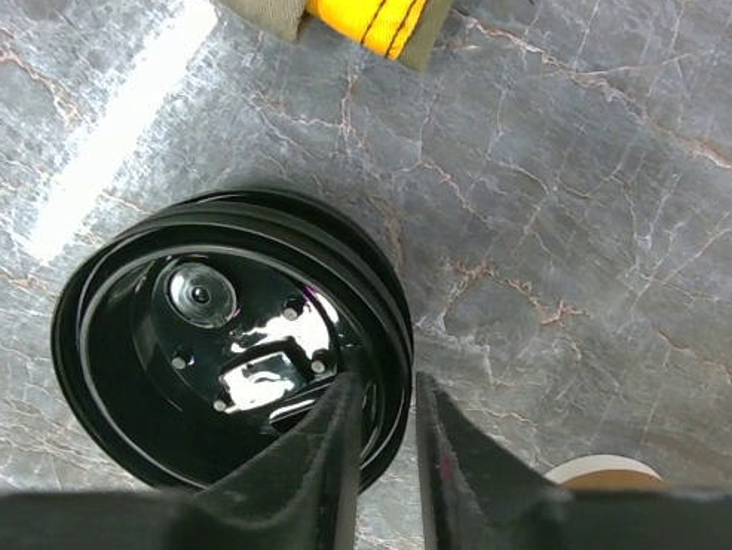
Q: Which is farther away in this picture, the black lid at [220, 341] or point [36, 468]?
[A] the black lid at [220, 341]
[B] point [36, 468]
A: B
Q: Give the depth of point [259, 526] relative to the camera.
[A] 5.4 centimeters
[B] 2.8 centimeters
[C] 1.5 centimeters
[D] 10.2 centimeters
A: A
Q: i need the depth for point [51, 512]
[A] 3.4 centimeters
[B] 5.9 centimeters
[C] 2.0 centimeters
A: A
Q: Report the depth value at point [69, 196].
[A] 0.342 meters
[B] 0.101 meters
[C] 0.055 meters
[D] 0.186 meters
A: D
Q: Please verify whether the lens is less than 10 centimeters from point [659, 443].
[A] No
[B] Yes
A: A
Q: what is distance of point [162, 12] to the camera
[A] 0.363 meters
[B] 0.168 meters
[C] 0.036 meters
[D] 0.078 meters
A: B
